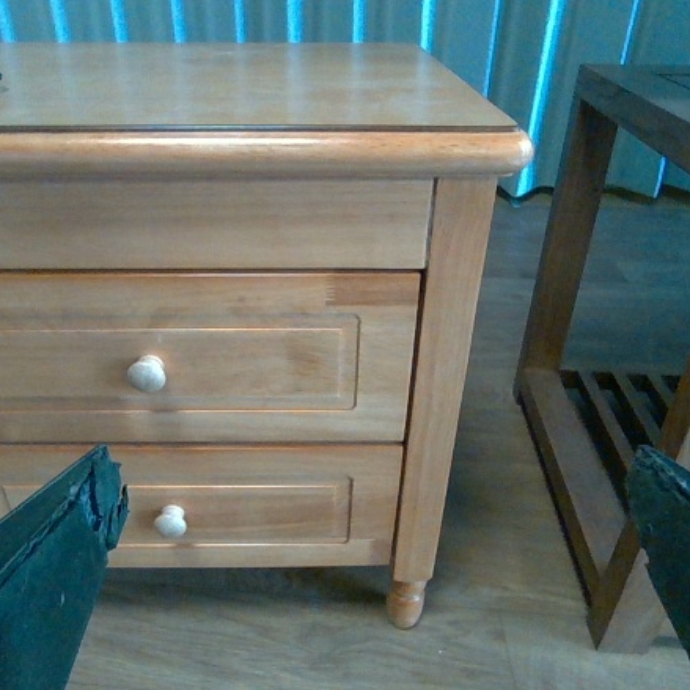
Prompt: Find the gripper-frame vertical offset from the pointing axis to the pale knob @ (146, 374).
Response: down: 17.4 centimetres

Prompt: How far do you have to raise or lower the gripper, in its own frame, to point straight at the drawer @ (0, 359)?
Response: down: 17.0 centimetres

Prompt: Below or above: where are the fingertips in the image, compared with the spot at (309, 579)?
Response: above

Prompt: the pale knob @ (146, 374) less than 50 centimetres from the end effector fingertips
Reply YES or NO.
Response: YES

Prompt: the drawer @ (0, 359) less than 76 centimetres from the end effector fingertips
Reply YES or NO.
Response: YES

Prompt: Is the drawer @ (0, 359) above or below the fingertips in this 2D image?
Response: above

